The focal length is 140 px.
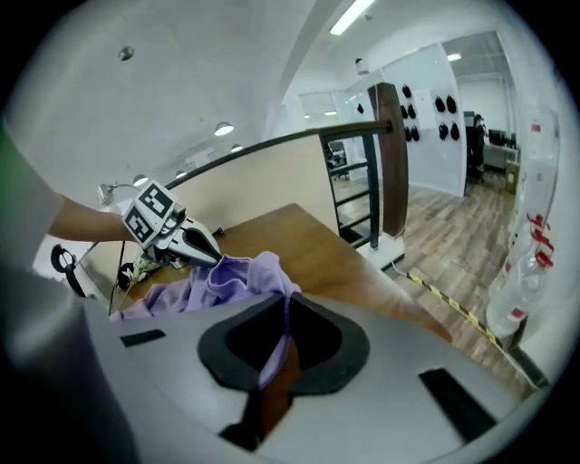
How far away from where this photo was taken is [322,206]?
0.638 meters

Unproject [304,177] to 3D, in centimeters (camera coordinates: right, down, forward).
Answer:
(6.6, -21.4, 57.0)

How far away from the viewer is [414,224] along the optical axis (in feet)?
4.028

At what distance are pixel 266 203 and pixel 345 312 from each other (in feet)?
1.763

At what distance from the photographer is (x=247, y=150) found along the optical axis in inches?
19.45

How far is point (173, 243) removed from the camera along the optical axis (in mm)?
202

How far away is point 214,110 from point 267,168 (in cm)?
407.0

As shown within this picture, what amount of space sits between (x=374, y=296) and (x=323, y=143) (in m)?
0.618

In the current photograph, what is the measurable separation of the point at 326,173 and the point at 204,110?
13.637 ft

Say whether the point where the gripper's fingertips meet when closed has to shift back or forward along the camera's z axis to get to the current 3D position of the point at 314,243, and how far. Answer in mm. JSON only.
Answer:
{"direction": "forward", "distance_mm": 196}

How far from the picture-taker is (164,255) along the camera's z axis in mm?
199

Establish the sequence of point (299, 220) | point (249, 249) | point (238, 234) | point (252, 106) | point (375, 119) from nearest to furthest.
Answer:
point (249, 249)
point (299, 220)
point (238, 234)
point (375, 119)
point (252, 106)

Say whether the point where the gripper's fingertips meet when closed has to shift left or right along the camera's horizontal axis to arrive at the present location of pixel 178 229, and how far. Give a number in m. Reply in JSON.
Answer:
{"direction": "left", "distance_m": 0.203}

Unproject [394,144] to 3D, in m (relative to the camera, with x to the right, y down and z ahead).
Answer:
(0.699, -0.541, 0.687)

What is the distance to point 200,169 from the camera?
0.483 meters

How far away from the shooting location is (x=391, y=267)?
3.028 feet

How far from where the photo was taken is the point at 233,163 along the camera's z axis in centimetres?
48.4

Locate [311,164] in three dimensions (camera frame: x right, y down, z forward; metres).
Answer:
(0.097, -0.268, 0.557)

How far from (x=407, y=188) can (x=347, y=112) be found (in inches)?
127.94

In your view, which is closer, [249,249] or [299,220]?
[249,249]

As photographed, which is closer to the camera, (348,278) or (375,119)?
(348,278)

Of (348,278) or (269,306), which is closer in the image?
(269,306)

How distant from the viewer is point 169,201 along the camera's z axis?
208 millimetres

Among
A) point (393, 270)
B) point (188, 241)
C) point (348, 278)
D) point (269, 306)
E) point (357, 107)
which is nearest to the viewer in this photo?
point (269, 306)

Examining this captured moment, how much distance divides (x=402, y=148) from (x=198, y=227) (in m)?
1.186

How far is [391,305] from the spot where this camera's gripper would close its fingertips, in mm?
147

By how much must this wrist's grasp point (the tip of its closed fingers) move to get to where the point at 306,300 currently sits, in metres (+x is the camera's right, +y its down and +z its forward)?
(0.020, 0.002, -0.013)
